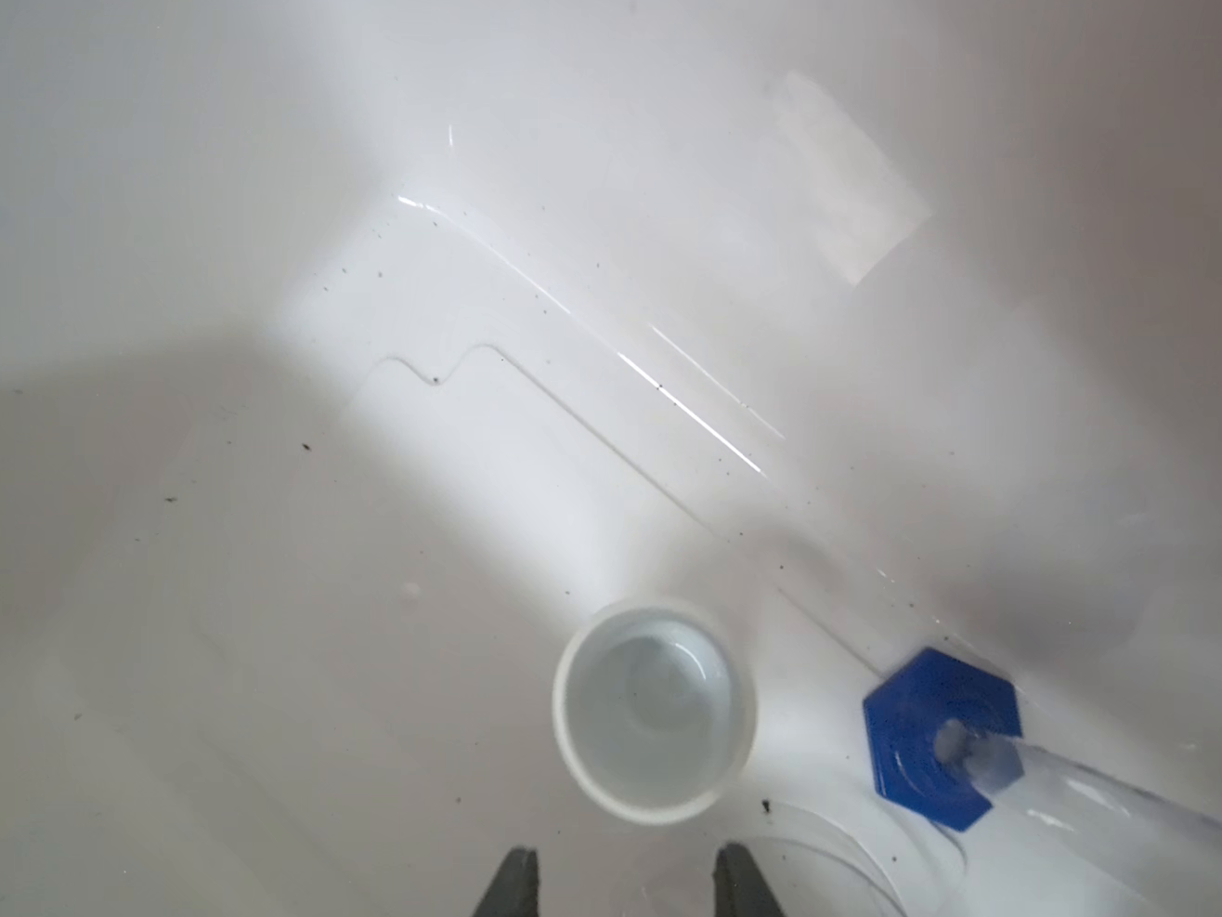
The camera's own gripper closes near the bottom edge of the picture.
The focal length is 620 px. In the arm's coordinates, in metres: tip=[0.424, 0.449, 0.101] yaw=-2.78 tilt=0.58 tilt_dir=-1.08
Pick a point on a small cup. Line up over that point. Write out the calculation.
Small cup: pixel (652, 711)
Going straight down, the gripper lands at: (643, 750)
Error right in the picture ≈ 0.003 m
Error up in the picture ≈ 0.011 m
Picture right, in the arm's axes = (cos(yaw), sin(yaw)) = (cos(-2.78), sin(-2.78)) = (-0.935, -0.354)
Picture up, in the arm's axes = (-sin(yaw), cos(yaw)) = (0.354, -0.935)
Move = error right * picture right + error up * picture up = 0.003 * (-0.935, -0.354) + 0.011 * (0.354, -0.935) = (0.001, -0.011) m
Target = tip + move = (0.424, 0.449) + (0.001, -0.011) = (0.425, 0.438) m
Distance to move = sqrt(0.001^2 + (-0.011)^2) = 0.011 m
Lined up before moving (within 0.02 m)? 0.011 < 0.02, so yes
